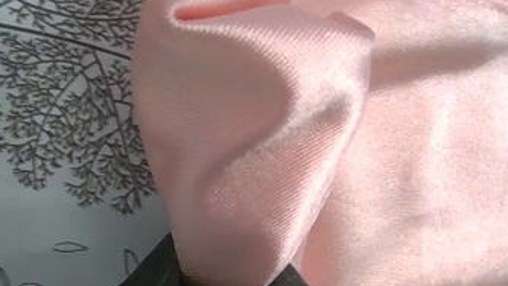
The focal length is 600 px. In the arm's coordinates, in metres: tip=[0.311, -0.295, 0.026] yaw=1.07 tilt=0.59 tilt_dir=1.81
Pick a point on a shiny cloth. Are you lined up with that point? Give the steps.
Shiny cloth: at (391, 108)
Spot straight below the gripper: (210, 239)
Gap right in the picture ≈ 0.051 m
Gap up in the picture ≈ 0.028 m
Picture right, in the arm's axes = (cos(yaw), sin(yaw)) = (cos(1.07), sin(1.07)) = (0.480, 0.877)
Picture up, in the arm's axes = (-sin(yaw), cos(yaw)) = (-0.877, 0.480)
Move = gap right × picture right + gap up × picture up = 0.051 × (0.480, 0.877) + 0.028 × (-0.877, 0.480) = (0.000, 0.058) m
Target = tip + move = (0.311, -0.295) + (0.000, 0.058) = (0.311, -0.237) m
Distance to move = √(0.000² + 0.058²) = 0.058 m
Lined up (within 0.02 m)? 0.058 ≥ 0.02, so no
